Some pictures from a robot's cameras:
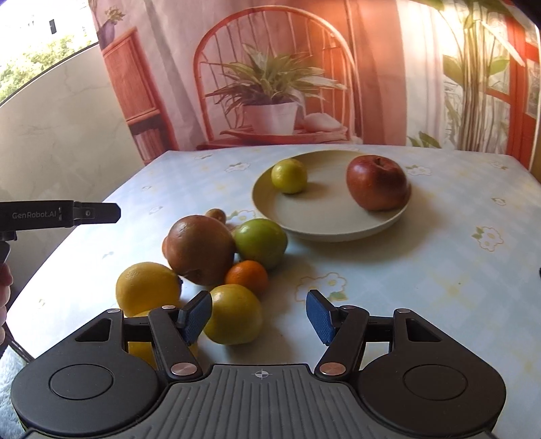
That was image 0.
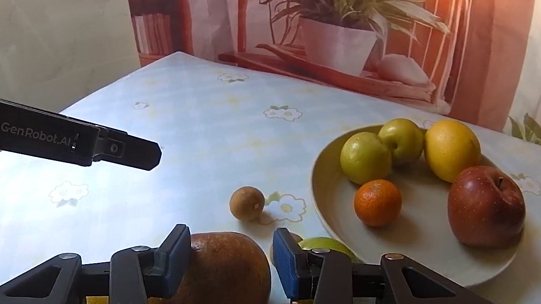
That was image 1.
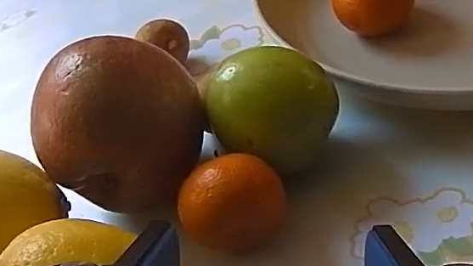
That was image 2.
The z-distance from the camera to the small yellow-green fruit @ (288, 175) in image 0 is 308 millimeters.
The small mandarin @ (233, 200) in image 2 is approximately 36 millimeters in width.
